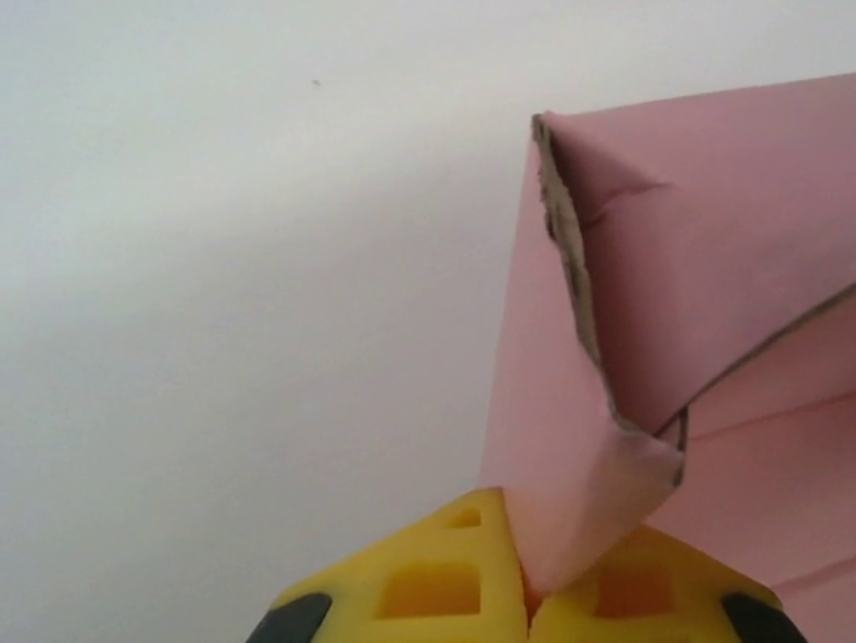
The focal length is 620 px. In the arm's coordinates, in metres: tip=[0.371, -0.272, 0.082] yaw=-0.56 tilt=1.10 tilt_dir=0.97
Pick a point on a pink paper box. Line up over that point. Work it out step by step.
Pink paper box: at (845, 385)
Spot straight below the gripper: (487, 608)
Offset right in the picture ≈ 0.103 m
Offset up in the picture ≈ 0.060 m
Picture right, in the arm's axes = (cos(yaw), sin(yaw)) = (cos(-0.56), sin(-0.56)) = (0.847, -0.531)
Picture up, in the arm's axes = (-sin(yaw), cos(yaw)) = (0.531, 0.847)
Move = offset right × picture right + offset up × picture up = 0.103 × (0.847, -0.531) + 0.060 × (0.531, 0.847) = (0.119, -0.004) m
Goal = tip + move = (0.371, -0.272) + (0.119, -0.004) = (0.490, -0.276) m
Length of the move = √(0.119² + (-0.004)²) = 0.119 m
Lined up before the move (within 0.02 m)? 0.119 ≥ 0.02, so no
